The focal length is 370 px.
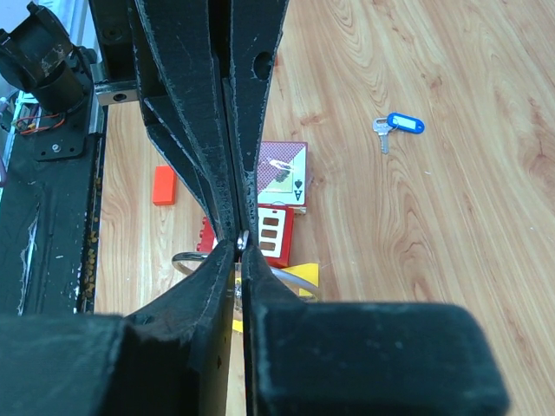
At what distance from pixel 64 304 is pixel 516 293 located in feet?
1.618

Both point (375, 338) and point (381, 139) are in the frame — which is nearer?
point (375, 338)

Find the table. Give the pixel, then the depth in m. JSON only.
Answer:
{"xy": [497, 217], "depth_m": 0.441}

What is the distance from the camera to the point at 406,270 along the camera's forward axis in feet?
1.369

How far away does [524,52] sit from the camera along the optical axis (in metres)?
0.542

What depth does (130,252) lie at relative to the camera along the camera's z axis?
0.431 meters

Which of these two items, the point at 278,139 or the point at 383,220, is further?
the point at 278,139

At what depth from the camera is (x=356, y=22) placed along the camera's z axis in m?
0.578

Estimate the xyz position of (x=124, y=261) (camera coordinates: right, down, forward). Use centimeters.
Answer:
(-18.0, 6.3, 42.7)

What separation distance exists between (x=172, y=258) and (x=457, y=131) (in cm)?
39.2

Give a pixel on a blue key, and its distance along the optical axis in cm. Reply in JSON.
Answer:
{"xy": [398, 126], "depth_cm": 48.9}

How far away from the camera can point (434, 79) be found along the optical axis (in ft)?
1.729

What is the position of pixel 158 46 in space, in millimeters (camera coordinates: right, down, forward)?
(-36, -48, 108)

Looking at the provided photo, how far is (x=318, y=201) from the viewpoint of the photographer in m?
0.454

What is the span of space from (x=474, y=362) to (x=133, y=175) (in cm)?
49.0

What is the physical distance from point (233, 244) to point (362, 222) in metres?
0.317

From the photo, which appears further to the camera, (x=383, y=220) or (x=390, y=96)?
(x=390, y=96)

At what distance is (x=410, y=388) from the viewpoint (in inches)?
1.20

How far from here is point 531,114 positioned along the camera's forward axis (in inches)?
19.59
